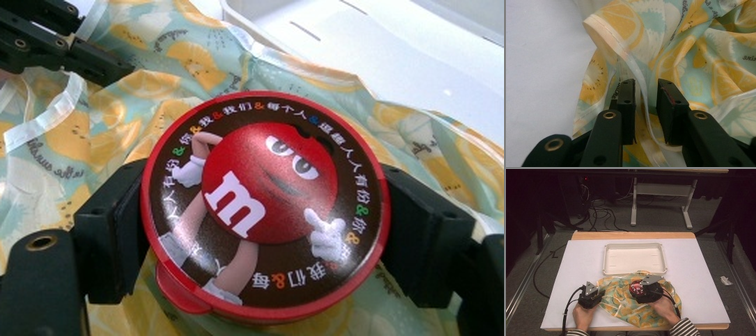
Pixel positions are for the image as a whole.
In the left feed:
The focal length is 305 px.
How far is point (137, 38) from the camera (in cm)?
19.0
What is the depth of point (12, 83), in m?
0.184
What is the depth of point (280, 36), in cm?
25.2
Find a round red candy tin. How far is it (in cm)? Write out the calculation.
Location: (263, 203)
Endpoints: (143, 207), (388, 207)
Span in the image = 388 − 143 = 245 px
True span ≈ 6.6 cm
Depth = focal length × true span ÷ span in the image = 305 × 6.6 ÷ 245 = 8.2 cm
